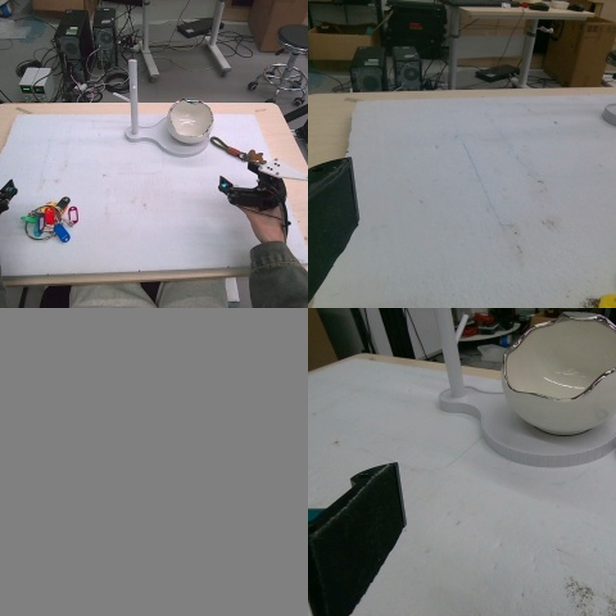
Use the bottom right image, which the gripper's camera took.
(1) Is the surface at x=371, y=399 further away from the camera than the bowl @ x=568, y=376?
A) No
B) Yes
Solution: B) Yes
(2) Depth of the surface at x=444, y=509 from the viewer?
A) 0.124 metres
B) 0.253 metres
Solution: B) 0.253 metres
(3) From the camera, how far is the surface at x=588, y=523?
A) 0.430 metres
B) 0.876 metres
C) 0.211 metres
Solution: C) 0.211 metres
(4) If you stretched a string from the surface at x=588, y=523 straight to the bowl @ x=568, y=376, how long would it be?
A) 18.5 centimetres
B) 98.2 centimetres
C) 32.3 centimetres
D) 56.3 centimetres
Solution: A) 18.5 centimetres
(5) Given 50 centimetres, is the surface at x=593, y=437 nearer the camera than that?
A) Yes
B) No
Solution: A) Yes
